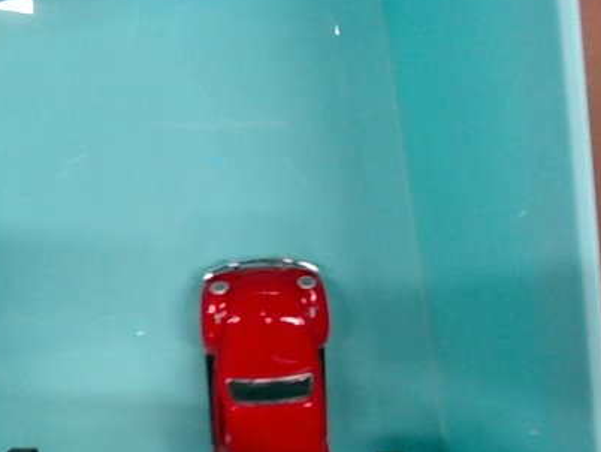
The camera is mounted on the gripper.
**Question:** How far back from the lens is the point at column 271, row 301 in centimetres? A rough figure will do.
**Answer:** 19 cm

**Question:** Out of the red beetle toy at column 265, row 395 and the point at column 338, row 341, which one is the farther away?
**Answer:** the point at column 338, row 341

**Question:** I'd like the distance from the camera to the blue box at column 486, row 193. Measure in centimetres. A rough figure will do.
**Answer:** 18 cm

